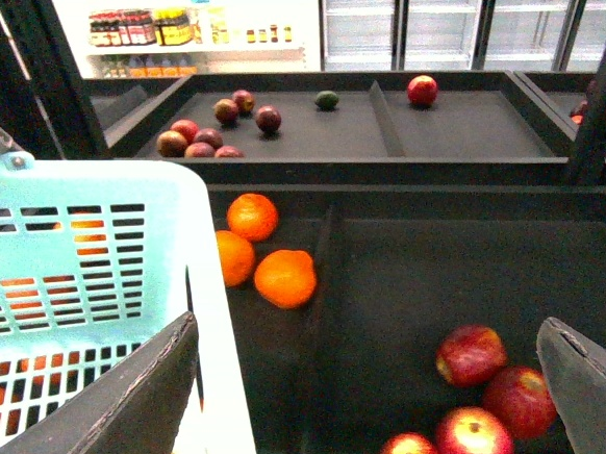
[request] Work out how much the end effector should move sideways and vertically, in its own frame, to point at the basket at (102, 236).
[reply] left by 0.189 metres / down by 0.091 metres
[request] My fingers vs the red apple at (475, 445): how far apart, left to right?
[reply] right by 0.136 metres
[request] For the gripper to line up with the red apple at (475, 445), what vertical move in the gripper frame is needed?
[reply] down by 0.323 metres
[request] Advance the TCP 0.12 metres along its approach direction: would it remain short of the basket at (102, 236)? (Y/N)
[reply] Y
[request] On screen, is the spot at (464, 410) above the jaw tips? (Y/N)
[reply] N
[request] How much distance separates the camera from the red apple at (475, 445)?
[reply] 0.419 metres
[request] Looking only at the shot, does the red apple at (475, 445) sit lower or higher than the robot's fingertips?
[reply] lower
